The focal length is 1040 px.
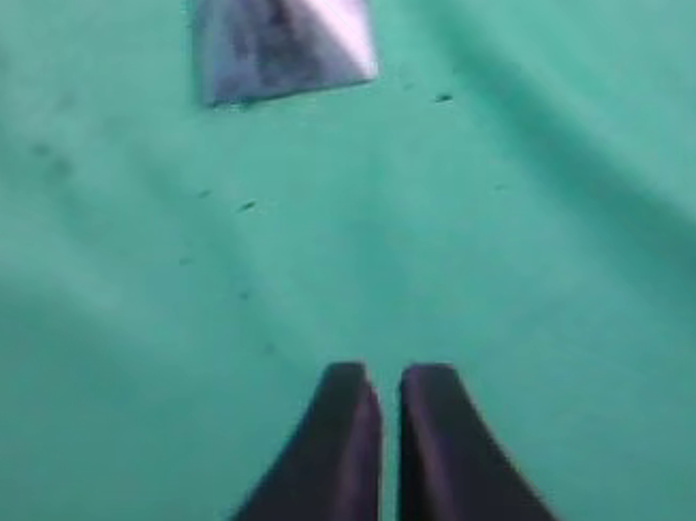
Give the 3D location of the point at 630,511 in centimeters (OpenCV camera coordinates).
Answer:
(7.9, 6.9, 30.2)

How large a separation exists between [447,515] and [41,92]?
30.4 cm

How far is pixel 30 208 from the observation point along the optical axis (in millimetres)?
346

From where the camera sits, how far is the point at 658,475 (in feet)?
0.994

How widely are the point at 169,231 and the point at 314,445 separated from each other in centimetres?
25.1

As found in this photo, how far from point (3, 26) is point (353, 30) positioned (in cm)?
12.4

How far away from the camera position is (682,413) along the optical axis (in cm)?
30.7

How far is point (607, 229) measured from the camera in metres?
0.324

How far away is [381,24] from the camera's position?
35.3 cm

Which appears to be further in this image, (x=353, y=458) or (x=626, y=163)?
(x=626, y=163)

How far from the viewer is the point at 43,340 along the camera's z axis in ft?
1.093

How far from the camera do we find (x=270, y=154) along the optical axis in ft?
1.129

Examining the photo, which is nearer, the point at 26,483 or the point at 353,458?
the point at 353,458

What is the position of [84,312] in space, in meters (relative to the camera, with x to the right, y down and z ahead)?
(-0.082, 0.016, 0.335)

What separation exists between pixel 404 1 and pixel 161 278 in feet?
0.408

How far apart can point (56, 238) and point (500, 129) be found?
0.484ft

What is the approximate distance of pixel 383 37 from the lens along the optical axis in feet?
1.155

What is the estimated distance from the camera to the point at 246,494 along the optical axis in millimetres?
314

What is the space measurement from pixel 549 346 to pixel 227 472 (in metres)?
0.101

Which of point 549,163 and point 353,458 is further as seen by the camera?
point 549,163

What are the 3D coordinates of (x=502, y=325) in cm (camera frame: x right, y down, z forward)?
(4.7, 1.9, 32.0)
